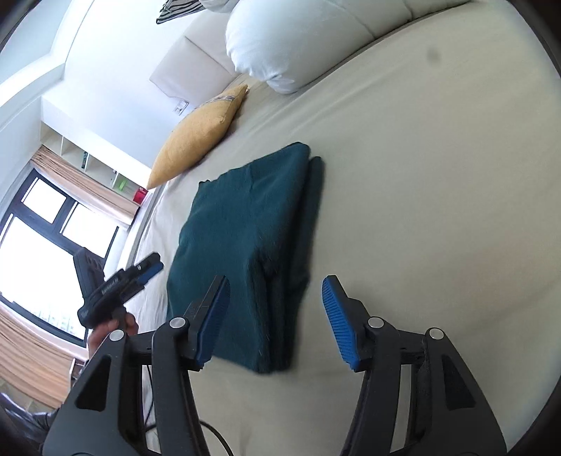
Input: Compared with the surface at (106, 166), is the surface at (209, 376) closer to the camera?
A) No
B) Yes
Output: B
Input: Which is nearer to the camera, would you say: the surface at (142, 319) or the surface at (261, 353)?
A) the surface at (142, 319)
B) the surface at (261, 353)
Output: B
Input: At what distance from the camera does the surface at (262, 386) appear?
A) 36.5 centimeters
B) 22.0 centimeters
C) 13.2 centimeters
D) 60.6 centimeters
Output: C
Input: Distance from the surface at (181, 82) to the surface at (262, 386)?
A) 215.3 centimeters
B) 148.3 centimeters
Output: A
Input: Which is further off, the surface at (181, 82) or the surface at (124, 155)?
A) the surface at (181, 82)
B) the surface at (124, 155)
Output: B
